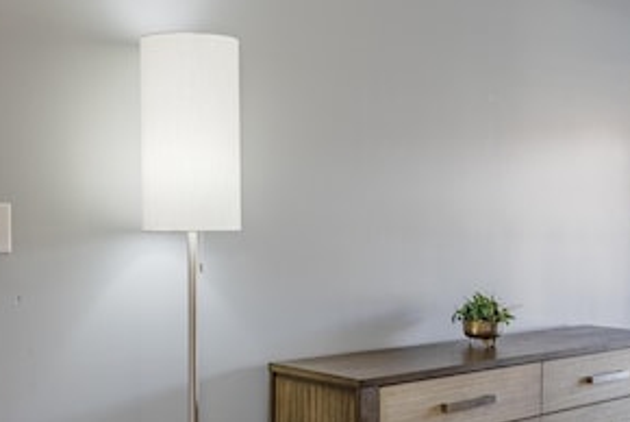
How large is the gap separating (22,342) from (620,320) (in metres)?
2.52

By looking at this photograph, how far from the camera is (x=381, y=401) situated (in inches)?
104

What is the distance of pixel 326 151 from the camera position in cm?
310

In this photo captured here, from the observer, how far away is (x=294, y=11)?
304cm

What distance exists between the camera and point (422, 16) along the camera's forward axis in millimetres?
3357

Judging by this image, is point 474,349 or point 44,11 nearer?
point 44,11

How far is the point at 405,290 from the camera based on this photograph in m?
3.29

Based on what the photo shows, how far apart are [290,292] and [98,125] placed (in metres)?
0.76

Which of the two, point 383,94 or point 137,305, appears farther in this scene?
point 383,94

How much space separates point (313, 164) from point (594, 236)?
1.48 m

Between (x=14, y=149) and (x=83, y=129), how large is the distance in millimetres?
187

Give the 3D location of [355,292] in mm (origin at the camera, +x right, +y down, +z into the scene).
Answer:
(133, 265, 3166)

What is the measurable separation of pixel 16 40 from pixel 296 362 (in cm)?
119

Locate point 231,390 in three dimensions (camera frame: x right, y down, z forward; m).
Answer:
(-0.24, 0.52, 2.88)

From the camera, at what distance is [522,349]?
3.16 meters

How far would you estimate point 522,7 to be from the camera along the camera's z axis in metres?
3.68

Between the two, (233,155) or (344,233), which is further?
(344,233)

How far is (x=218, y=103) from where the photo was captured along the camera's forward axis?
2530 millimetres

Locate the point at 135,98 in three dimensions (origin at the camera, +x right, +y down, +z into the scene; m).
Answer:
(-0.48, -0.30, 2.75)

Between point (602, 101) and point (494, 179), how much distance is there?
2.52ft

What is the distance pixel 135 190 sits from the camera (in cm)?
274
